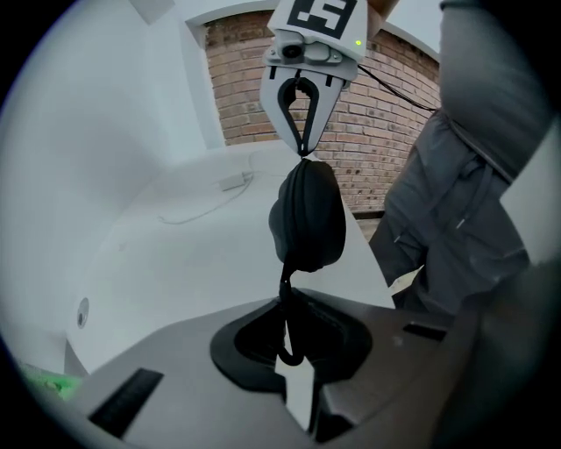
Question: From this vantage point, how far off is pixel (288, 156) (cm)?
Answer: 37.3 cm

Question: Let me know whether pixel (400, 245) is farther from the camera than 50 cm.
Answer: No

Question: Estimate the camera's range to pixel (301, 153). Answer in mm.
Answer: 160 mm

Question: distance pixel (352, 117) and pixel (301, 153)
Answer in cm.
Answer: 74.8 cm

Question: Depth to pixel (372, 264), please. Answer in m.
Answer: 0.134 m

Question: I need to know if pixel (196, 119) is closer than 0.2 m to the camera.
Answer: No

